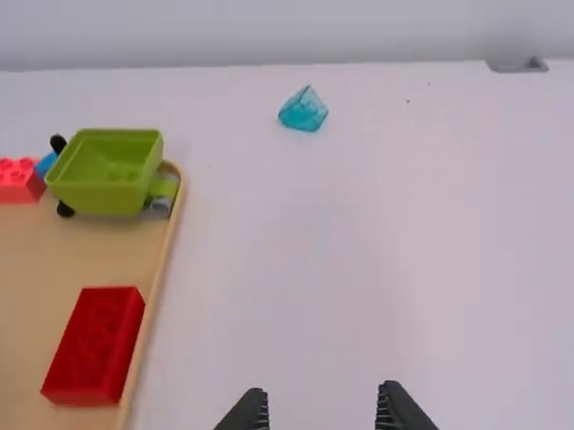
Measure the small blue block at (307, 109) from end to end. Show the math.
True size: about 4.0 cm
Opposite edges: (290, 127), (319, 98)
Size in the image = sqrt((319 - 290)^2 + (127 - 98)^2) = 41 px
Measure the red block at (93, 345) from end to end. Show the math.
True size: about 6.6 cm
Opposite edges: (77, 405), (110, 287)
Size in the image = sqrt((110 - 77)^2 + (405 - 287)^2) = 123 px
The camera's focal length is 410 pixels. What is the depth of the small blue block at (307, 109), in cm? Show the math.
Depth = focal length * true size / size in the image = 410 * 4.0 / 41 = 40.0 cm
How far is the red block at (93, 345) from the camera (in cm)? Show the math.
Depth = focal length * true size / size in the image = 410 * 6.6 / 123 = 22.0 cm
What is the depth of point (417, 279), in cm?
27.7
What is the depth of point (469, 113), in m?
0.407
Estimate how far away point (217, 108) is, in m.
0.414
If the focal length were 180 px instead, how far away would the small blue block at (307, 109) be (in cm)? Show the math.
Depth = focal length * true size / size in the image = 180 * 4.0 / 41 = 17.6 cm
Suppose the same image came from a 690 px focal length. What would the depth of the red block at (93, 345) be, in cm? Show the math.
Depth = focal length * true size / size in the image = 690 * 6.6 / 123 = 37.0 cm
